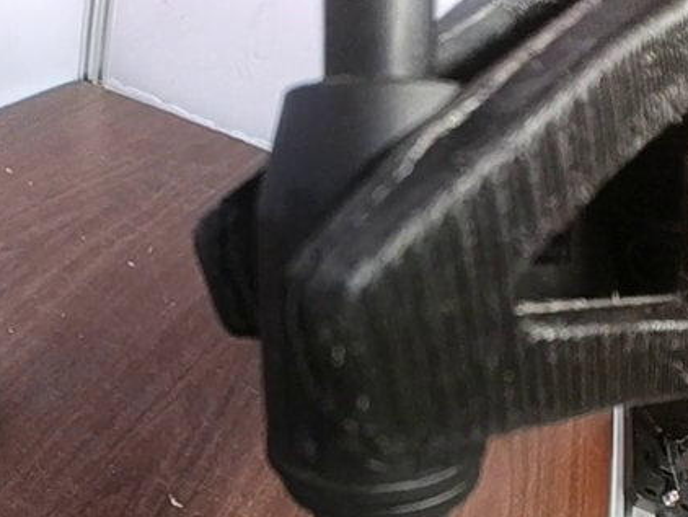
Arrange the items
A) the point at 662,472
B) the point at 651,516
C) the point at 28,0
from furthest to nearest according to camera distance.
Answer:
the point at 28,0 → the point at 662,472 → the point at 651,516

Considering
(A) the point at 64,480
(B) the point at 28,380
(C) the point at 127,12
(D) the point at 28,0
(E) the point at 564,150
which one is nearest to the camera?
(E) the point at 564,150

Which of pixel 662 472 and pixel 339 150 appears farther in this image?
pixel 662 472

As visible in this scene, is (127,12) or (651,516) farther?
(127,12)

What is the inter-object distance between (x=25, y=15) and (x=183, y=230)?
0.391 m

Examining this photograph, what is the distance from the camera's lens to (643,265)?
0.076 meters

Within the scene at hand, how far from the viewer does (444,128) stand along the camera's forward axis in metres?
0.047

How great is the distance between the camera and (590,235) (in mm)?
78

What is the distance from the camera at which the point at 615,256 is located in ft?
0.264

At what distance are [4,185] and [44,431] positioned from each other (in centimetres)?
27.2

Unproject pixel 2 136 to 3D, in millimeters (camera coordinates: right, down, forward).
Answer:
(-358, -137, 496)

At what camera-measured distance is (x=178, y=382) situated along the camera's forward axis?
316 mm

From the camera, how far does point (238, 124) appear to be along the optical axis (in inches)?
26.32

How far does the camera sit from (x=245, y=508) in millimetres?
261

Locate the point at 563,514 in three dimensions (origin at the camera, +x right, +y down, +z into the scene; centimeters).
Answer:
(14.0, 16.2, 30.4)

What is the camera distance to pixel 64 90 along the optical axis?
612mm

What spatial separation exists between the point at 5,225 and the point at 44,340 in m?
0.137

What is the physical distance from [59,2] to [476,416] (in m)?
0.743

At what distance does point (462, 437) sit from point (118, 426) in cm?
27.9

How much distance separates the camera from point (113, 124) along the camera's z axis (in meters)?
0.565

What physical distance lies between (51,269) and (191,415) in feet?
0.535

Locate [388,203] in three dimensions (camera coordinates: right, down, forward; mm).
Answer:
(4, -5, 45)

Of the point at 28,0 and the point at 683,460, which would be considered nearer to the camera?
the point at 683,460
